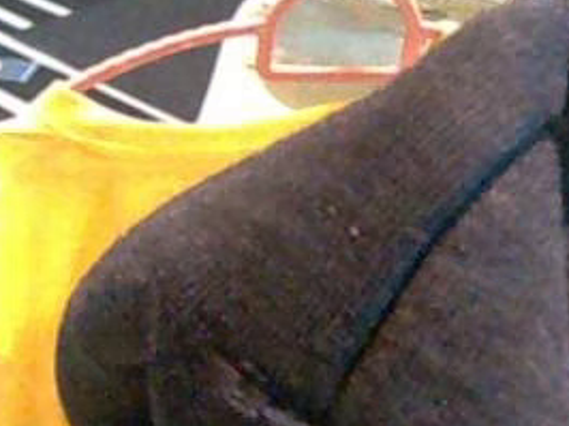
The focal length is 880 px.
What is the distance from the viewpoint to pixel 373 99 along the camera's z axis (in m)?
0.08

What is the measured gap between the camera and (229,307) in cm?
7.2

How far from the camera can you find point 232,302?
2.82 inches

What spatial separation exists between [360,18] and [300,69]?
11.6cm

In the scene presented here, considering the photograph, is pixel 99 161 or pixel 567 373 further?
pixel 99 161

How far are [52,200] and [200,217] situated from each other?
0.33 meters

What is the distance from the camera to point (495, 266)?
0.219ft

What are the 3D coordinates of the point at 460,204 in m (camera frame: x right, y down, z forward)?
(0.014, -0.001, 0.068)

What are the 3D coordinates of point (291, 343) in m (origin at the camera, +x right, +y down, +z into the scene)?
(0.001, 0.010, 0.069)

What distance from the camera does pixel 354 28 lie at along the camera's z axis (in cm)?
52.6

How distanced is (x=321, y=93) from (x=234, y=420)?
433mm

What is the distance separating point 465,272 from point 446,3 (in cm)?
47.9

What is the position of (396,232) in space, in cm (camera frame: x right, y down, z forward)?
(0.9, 0.1, 6.8)

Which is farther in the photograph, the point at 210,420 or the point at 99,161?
the point at 99,161

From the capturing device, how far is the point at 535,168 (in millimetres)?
73

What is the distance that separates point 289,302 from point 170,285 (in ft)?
0.04

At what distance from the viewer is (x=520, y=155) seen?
73 mm

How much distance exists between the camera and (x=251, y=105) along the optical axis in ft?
1.70

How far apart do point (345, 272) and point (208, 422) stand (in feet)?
0.06

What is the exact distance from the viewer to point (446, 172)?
69mm
